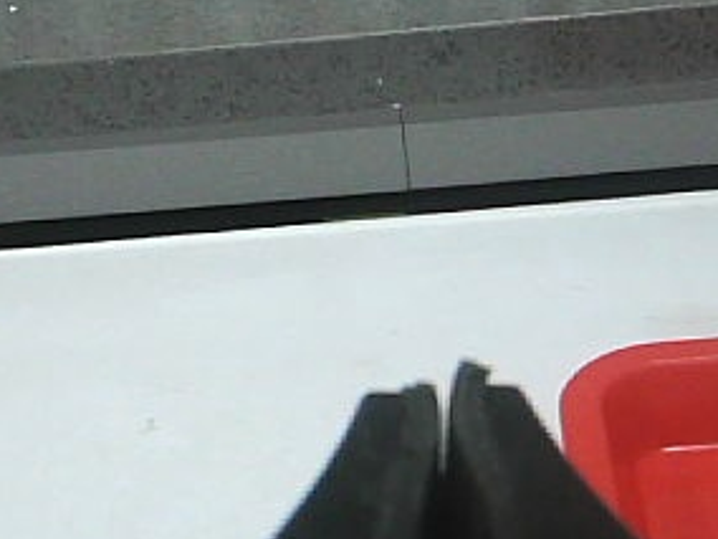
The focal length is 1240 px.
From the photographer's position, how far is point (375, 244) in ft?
1.978

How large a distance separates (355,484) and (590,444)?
31.8cm

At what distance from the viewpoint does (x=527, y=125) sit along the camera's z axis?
60.1cm

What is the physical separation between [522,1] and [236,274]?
0.635ft

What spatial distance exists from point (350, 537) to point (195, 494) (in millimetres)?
371

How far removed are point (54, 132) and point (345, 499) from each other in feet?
1.813

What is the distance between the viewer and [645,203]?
609 millimetres

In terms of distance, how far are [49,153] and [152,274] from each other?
0.085 m

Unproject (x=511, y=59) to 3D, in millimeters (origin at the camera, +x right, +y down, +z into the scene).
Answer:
(73, -100, 584)

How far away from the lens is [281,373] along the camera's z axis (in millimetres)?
511

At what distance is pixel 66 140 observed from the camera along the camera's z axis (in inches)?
24.36

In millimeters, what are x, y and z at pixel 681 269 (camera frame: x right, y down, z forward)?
(143, 0, 547)

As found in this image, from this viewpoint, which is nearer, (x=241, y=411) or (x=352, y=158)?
(x=241, y=411)

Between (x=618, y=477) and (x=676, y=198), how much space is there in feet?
0.788

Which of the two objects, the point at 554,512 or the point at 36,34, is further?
the point at 36,34

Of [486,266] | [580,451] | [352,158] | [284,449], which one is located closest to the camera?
[580,451]

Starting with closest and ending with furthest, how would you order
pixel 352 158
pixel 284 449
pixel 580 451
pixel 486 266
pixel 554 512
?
pixel 554 512 → pixel 580 451 → pixel 284 449 → pixel 486 266 → pixel 352 158

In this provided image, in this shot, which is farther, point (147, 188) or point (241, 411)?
point (147, 188)

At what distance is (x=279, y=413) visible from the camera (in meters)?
0.485

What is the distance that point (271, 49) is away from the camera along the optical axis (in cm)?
59.0

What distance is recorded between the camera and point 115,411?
19.72 inches

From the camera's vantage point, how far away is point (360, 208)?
2.072 ft

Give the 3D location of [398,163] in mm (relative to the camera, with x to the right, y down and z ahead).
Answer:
(19, -53, 616)
